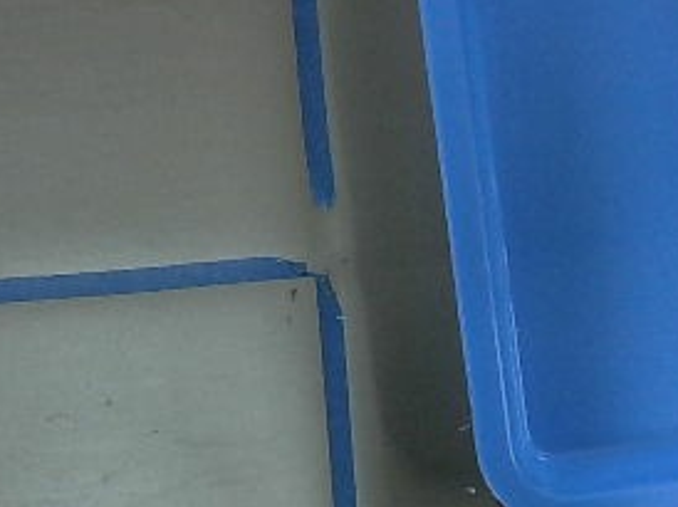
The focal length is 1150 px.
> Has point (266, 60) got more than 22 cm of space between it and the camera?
Yes
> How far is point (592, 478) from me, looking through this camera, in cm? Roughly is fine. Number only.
47
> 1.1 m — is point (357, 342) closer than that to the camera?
Yes
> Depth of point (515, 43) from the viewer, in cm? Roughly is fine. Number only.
47
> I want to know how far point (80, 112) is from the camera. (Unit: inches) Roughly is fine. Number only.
19
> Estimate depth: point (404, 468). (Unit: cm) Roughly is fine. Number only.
48
